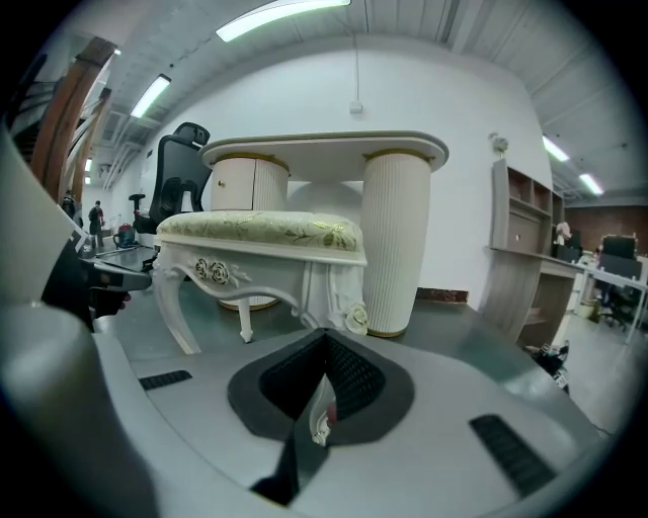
Question: In this picture, how far from the camera is point column 252, row 189?
Answer: 0.593 m

Question: distance point column 209, row 359 and point column 252, row 206
Answer: 0.666 m

Question: Does the camera see point column 252, row 206 from a shorter distance than point column 209, row 359?
Answer: no

Question: Which is nearer to us in this shot, point column 222, row 311 or point column 412, row 353?
Answer: point column 412, row 353

Question: Point column 341, row 141 — depth?
Answer: 0.476 m

